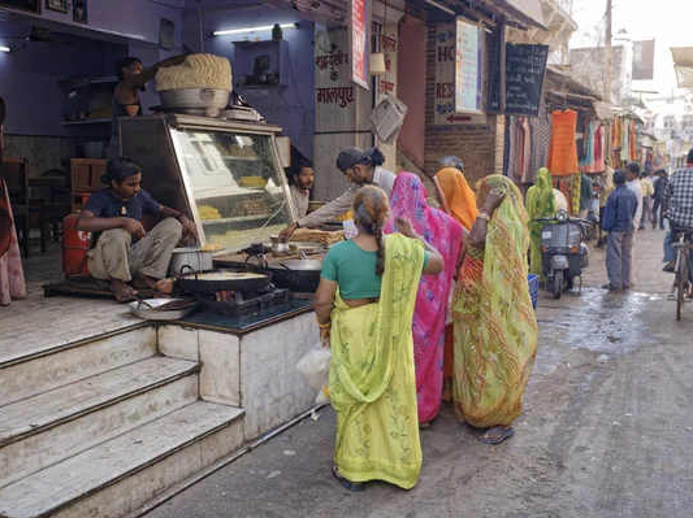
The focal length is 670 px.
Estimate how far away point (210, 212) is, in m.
6.168
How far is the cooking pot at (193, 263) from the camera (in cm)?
559.8
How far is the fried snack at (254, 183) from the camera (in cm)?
691.0
